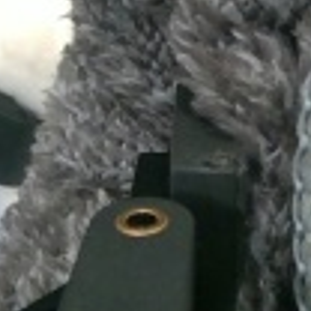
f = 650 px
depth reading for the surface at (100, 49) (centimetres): 11.4
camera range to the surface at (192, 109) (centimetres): 8.9
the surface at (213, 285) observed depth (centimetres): 8.2
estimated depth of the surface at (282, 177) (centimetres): 8.2
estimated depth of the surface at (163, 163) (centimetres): 9.1
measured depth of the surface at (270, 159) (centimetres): 8.3
